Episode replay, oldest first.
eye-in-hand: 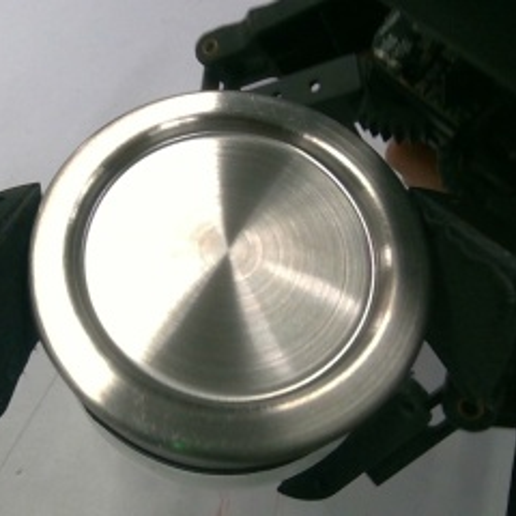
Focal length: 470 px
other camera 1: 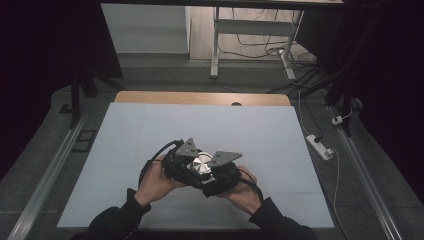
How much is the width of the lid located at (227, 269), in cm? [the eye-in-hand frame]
7.0

